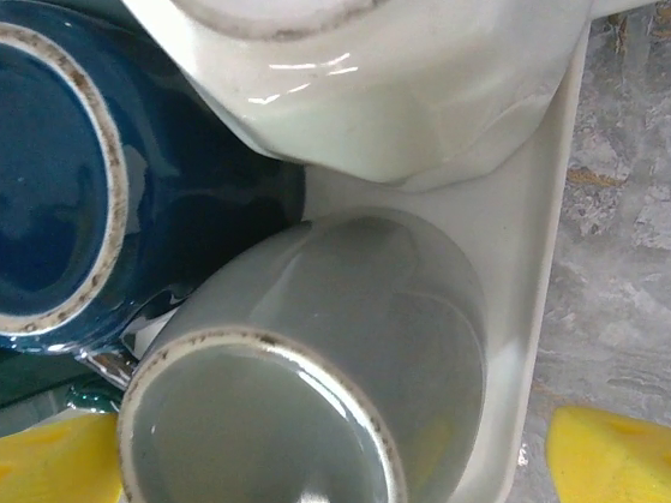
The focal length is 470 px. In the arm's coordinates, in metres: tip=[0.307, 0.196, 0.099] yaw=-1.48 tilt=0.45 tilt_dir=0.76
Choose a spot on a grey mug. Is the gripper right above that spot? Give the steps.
Grey mug: at (342, 339)
Going straight down, the gripper lands at: (337, 432)
Gap right in the picture ≈ 0.005 m
Gap up in the picture ≈ 0.023 m
Picture right, in the arm's axes = (cos(yaw), sin(yaw)) = (cos(-1.48), sin(-1.48)) = (0.091, -0.996)
Picture up, in the arm's axes = (-sin(yaw), cos(yaw)) = (0.996, 0.091)
Move = gap right * picture right + gap up * picture up = 0.005 * (0.091, -0.996) + 0.023 * (0.996, 0.091) = (0.023, -0.003) m
Target = tip + move = (0.307, 0.196) + (0.023, -0.003) = (0.330, 0.193) m
Distance to move = sqrt(0.023^2 + (-0.003)^2) = 0.023 m
Lined up (within 0.02 m)? 0.023 >= 0.02, so no
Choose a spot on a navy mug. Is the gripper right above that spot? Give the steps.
Navy mug: at (23, 169)
Going straight down, the gripper lands at: (337, 432)
Gap right in the picture ≈ -0.071 m
Gap up in the picture ≈ 0.055 m
Picture right, in the arm's axes = (cos(yaw), sin(yaw)) = (cos(-1.48), sin(-1.48)) = (0.091, -0.996)
Picture up, in the arm's axes = (-sin(yaw), cos(yaw)) = (0.996, 0.091)
Move = gap right * picture right + gap up * picture up = -0.071 * (0.091, -0.996) + 0.055 * (0.996, 0.091) = (0.048, 0.076) m
Target = tip + move = (0.307, 0.196) + (0.048, 0.076) = (0.355, 0.272) m
Distance to move = sqrt(0.048^2 + 0.076^2) = 0.090 m
Lined up (within 0.02 m)? 0.090 >= 0.02, so no
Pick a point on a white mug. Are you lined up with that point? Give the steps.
White mug: at (366, 63)
Going straight down, the gripper lands at: (337, 432)
Gap right in the picture ≈ 0.014 m
Gap up in the picture ≈ 0.061 m
Picture right, in the arm's axes = (cos(yaw), sin(yaw)) = (cos(-1.48), sin(-1.48)) = (0.091, -0.996)
Picture up, in the arm's axes = (-sin(yaw), cos(yaw)) = (0.996, 0.091)
Move = gap right * picture right + gap up * picture up = 0.014 * (0.091, -0.996) + 0.061 * (0.996, 0.091) = (0.062, -0.008) m
Target = tip + move = (0.307, 0.196) + (0.062, -0.008) = (0.369, 0.188) m
Distance to move = sqrt(0.062^2 + (-0.008)^2) = 0.063 m
Lined up (within 0.02 m)? 0.063 >= 0.02, so no
